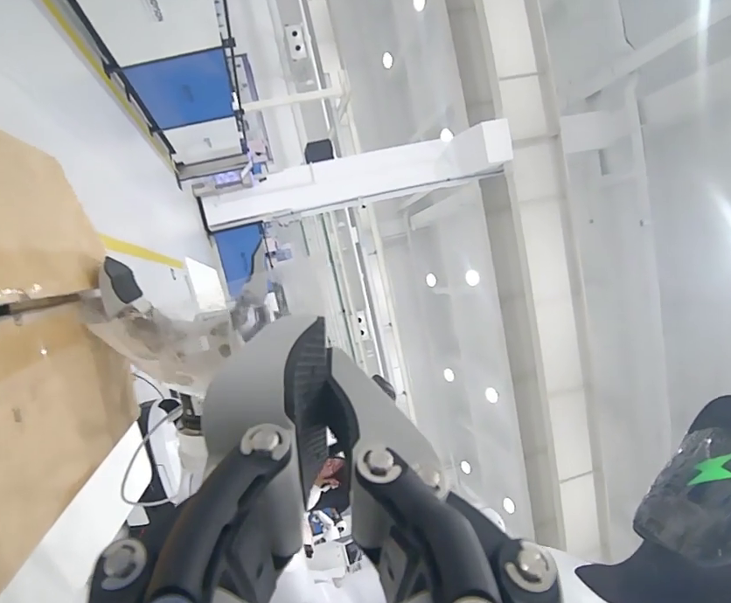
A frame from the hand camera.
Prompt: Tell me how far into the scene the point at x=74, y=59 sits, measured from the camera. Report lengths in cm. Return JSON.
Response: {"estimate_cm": 279.0}

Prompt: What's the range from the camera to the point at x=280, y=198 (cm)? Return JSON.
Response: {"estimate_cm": 755.0}

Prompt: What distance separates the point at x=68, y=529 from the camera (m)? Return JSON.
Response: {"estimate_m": 0.456}

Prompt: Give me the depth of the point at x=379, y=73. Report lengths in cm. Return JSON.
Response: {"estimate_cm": 849.9}

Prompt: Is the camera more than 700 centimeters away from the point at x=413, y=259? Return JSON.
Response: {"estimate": true}

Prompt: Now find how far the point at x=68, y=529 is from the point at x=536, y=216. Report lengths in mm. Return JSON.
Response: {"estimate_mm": 8362}

